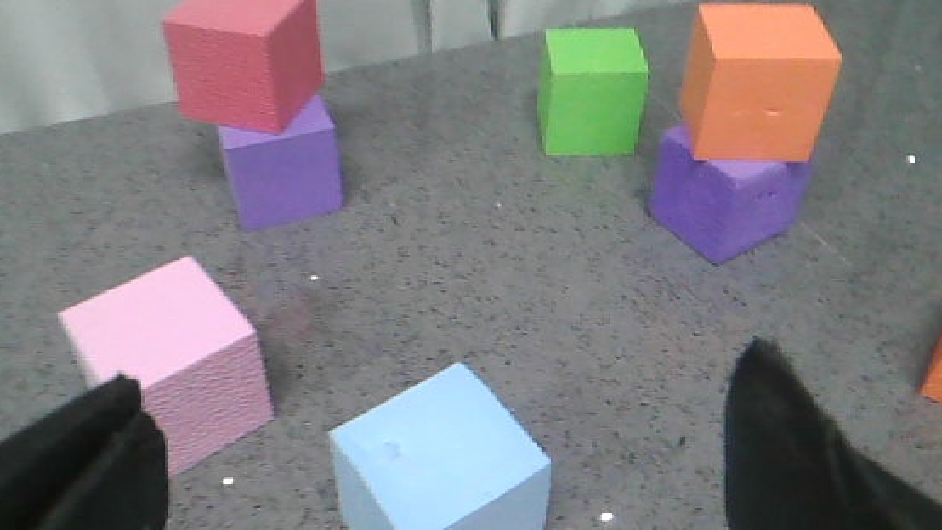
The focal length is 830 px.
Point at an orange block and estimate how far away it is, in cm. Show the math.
Pixel: (764, 62)
Edges: (759, 158), (762, 3)
Size in pixels = sqrt((762 - 759)**2 + (158 - 3)**2) = 155 px
Physical size ~ 8.1 cm
Depth = focal length * physical size / size in pixels = 830 * 8.1 / 155 = 43.4 cm
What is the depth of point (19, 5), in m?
0.52
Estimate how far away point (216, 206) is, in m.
0.50
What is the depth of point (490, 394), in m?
0.33
